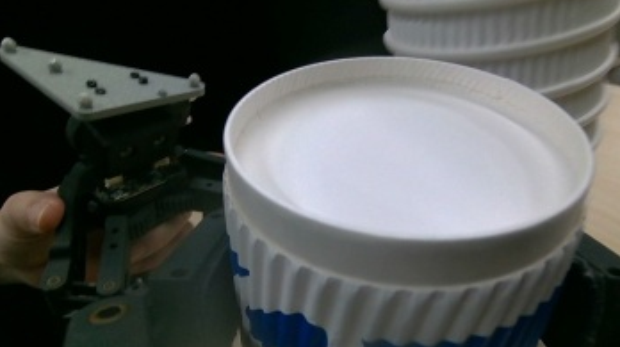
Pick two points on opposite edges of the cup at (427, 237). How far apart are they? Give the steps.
Physical size ≈ 5.5 cm
Edges: (230, 237), (578, 237)
Apparent size = 578 − 230 = 348 px
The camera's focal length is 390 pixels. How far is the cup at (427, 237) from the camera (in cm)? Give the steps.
Depth = focal length × physical size ÷ apparent size = 390 × 5.5 ÷ 348 = 6.2 cm
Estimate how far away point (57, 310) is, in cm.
16.5
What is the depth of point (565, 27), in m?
0.110
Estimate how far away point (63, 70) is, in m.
0.184
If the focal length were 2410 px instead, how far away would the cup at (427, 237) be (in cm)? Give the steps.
Depth = focal length × physical size ÷ apparent size = 2410 × 5.5 ÷ 348 = 38.1 cm
